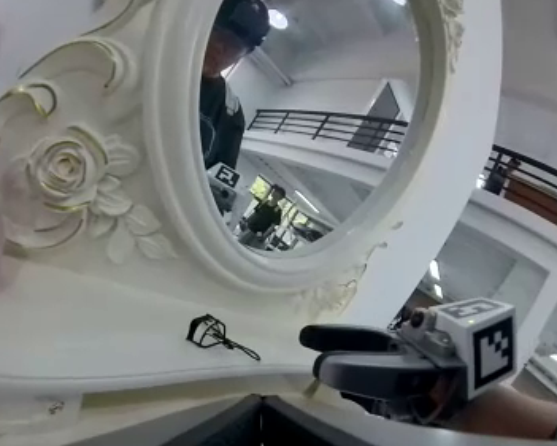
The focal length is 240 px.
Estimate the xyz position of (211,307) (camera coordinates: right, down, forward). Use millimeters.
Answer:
(-93, 116, 312)

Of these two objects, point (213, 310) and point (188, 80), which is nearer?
point (188, 80)

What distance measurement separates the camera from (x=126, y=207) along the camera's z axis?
0.207 metres

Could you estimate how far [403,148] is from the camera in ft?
1.739

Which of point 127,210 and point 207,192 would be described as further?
point 207,192

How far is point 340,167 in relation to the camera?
4049 mm

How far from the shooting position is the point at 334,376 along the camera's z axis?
16.4 centimetres

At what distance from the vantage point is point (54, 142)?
0.142m

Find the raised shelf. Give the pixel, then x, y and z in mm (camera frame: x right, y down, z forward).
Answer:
(61, 322), at (-164, 67, 128)

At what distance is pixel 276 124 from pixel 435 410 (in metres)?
5.682

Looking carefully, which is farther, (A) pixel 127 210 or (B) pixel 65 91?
(A) pixel 127 210

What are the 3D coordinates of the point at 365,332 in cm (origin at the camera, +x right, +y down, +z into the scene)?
(9.1, 10.7, 22.1)

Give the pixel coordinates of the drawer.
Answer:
(27,400)

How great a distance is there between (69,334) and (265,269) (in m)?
0.252

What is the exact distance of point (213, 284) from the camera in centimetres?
30.2

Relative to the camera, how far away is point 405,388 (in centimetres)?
15.5

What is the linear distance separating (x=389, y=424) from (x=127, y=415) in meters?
0.247

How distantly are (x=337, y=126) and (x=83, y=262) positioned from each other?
511.8 centimetres

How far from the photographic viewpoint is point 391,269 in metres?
0.686
